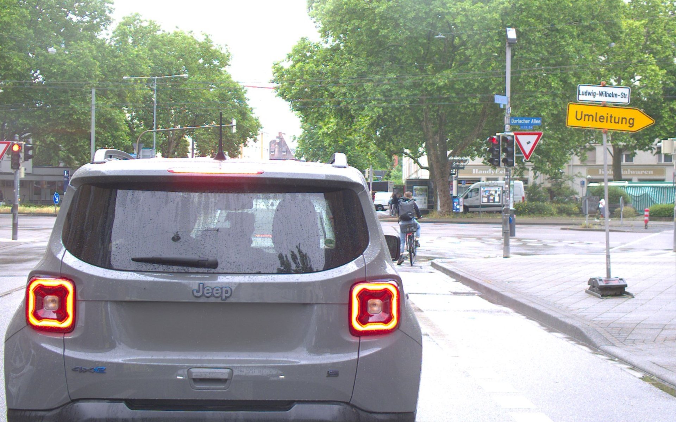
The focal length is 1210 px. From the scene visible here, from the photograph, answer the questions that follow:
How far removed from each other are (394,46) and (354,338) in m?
73.1

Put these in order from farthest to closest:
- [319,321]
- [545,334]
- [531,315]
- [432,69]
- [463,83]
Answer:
[432,69]
[463,83]
[531,315]
[545,334]
[319,321]

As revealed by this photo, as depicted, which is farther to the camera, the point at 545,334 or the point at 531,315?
the point at 531,315

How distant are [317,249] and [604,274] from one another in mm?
17360

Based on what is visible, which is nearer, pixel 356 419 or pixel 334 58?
pixel 356 419

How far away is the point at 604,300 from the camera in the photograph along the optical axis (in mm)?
16607

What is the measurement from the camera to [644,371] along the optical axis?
11059 mm

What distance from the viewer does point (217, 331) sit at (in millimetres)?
4797

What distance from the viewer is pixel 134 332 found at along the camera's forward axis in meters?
4.78

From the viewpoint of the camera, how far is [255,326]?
4776 millimetres

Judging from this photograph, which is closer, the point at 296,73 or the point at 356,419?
the point at 356,419

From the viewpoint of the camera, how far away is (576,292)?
1792 cm

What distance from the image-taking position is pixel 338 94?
7906 cm

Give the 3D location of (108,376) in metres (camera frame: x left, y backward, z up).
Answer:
(0.90, -4.77, -0.67)

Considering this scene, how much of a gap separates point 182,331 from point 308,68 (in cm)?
7048

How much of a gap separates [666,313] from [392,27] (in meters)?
58.0

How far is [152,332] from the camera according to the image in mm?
4760

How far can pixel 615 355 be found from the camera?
1209 cm

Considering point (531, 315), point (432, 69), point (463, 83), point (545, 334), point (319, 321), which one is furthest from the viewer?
point (432, 69)

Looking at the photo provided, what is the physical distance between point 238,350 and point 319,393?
1.20 ft

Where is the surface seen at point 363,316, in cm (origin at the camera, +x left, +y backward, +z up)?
(-11, -492, -44)

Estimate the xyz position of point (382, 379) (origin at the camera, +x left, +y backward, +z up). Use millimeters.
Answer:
(-188, -4847, -690)

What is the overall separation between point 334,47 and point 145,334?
7294 cm
